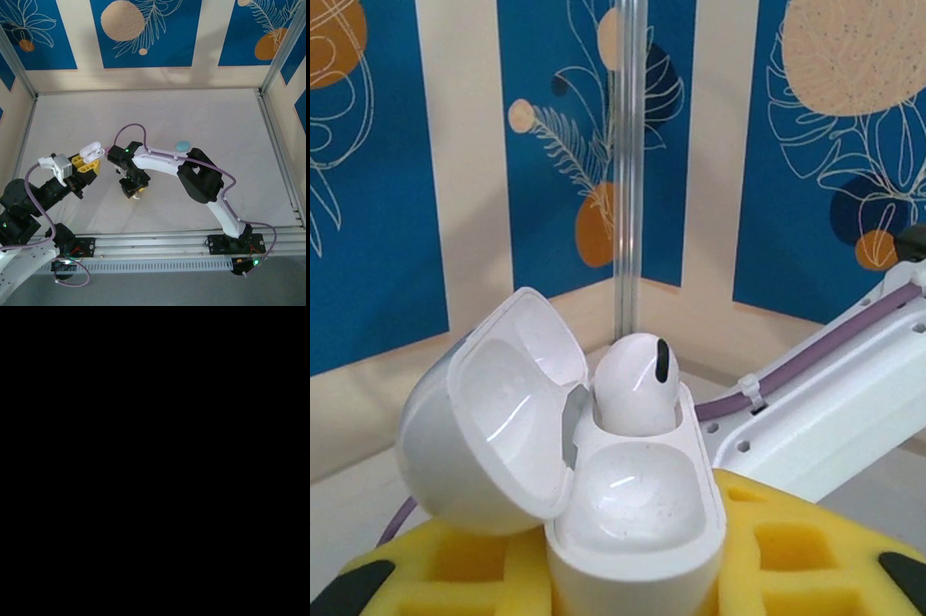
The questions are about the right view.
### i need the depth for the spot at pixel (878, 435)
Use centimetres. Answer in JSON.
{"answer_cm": 22.8}

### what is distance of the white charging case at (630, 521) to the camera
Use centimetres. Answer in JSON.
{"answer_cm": 5.8}

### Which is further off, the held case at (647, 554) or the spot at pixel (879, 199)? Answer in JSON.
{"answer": "spot at pixel (879, 199)"}

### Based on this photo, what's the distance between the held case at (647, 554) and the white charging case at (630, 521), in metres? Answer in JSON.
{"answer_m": 0.005}

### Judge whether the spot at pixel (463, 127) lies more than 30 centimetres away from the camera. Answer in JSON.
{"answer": true}

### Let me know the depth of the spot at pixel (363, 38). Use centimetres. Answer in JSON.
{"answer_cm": 61.6}

